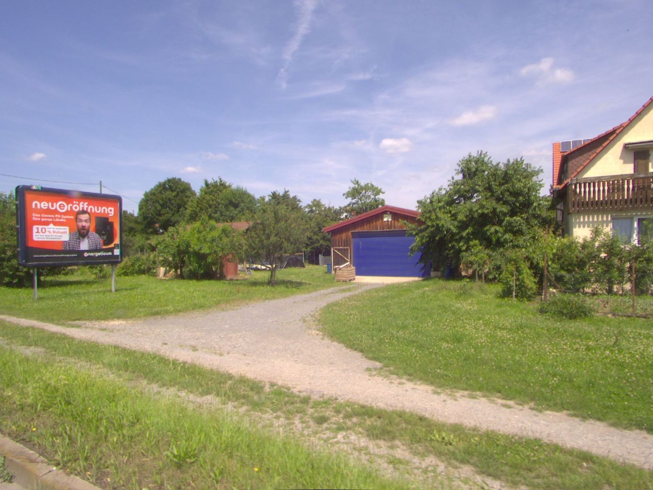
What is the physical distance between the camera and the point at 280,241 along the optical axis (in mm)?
21882

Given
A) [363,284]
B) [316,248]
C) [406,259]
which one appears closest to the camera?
[363,284]

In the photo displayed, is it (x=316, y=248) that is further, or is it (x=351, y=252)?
(x=316, y=248)

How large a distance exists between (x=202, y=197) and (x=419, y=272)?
1435 inches

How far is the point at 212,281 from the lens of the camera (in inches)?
849

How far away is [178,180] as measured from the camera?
202 ft

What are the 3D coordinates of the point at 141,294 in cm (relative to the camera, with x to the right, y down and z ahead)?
(-739, 190, 1586)

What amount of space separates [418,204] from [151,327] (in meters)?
16.2

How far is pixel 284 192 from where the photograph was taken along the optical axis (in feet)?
224

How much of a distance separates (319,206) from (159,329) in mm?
55687

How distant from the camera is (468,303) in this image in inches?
522

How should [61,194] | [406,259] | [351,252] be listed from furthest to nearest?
[351,252] > [406,259] > [61,194]

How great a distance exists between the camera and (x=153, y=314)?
12653 mm

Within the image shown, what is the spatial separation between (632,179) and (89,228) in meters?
21.4

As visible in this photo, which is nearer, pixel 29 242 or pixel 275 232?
pixel 29 242

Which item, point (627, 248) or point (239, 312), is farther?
point (627, 248)

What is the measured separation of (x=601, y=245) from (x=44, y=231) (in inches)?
812

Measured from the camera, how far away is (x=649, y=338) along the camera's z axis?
775cm

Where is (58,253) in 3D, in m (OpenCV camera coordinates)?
(-10.24, 0.31, 15.19)

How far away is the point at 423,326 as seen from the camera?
351 inches

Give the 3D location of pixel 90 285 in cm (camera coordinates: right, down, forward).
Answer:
(-1207, 197, 2033)

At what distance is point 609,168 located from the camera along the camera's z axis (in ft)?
58.7

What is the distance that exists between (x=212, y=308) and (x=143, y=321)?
9.55ft
